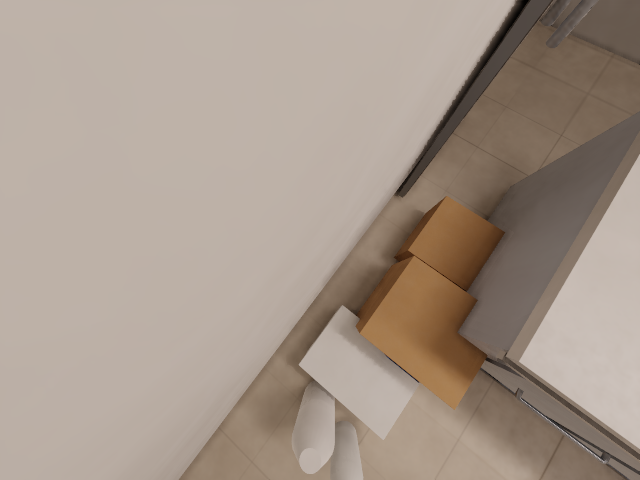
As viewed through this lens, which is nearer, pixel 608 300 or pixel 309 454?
pixel 608 300

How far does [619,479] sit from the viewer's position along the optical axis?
4.216 ft

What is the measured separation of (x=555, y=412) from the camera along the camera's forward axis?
3.281 ft

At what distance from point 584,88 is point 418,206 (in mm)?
1692

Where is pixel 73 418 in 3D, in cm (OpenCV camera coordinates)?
(-12.6, 9.1, 11.6)

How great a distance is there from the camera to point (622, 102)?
5.811 ft

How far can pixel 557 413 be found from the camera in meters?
0.99

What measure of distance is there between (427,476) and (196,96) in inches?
80.33

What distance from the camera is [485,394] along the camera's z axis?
55.61 inches

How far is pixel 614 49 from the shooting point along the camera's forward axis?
1.85 meters

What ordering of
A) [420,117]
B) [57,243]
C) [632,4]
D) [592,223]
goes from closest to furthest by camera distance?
[57,243] < [420,117] < [592,223] < [632,4]

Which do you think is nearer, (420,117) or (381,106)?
(381,106)

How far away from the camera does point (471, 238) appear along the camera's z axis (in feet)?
4.28

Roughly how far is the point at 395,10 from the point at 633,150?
4.402ft

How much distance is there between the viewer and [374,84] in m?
0.17

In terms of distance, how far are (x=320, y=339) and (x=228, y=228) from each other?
132.7 centimetres

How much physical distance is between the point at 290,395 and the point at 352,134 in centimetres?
170.7

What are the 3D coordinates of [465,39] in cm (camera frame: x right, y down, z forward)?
(22.3, -30.7, 34.7)

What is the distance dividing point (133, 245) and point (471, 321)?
4.191 feet

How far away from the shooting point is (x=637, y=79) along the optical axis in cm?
180.5

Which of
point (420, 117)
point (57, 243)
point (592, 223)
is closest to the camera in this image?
point (57, 243)

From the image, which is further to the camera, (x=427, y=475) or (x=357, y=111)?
(x=427, y=475)

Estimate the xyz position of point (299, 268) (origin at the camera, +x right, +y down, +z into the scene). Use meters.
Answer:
(-0.034, 0.048, 0.380)
